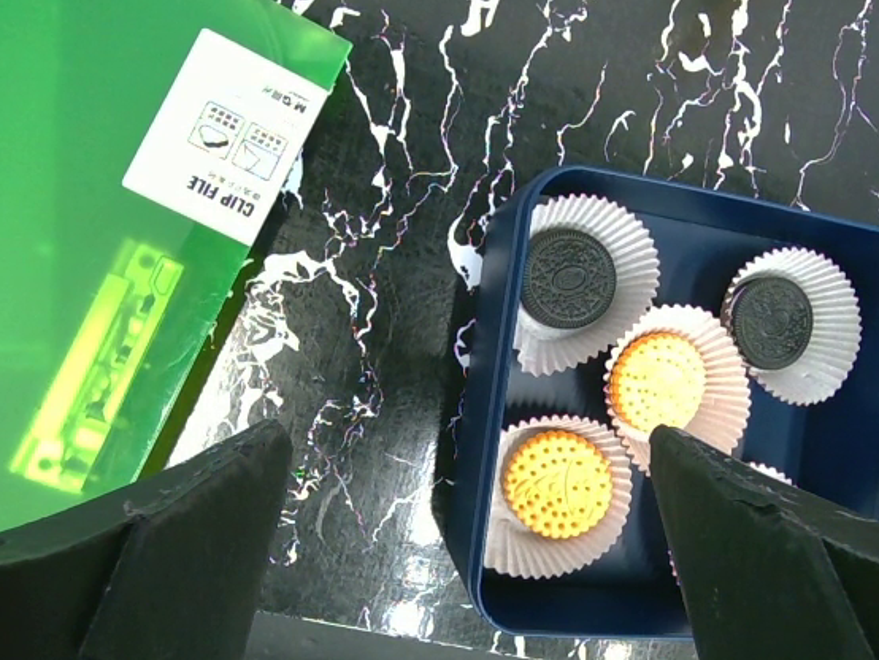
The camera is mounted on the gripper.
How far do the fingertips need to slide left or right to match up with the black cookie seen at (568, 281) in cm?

The left/right displacement of the black cookie seen at (568, 281) relative to the tool tip is 4.1 centimeters to the right.

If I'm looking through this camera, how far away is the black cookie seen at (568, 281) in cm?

From the look of it, the black cookie seen at (568, 281) is 28.0 centimeters from the camera.

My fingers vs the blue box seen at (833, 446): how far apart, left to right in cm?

Compared with the fingertips, the blue box seen at (833, 446) sits off to the side by 17.6 centimeters to the right.

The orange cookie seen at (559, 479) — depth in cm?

The z-distance from the camera to the orange cookie seen at (559, 479) is 28.0 centimeters.

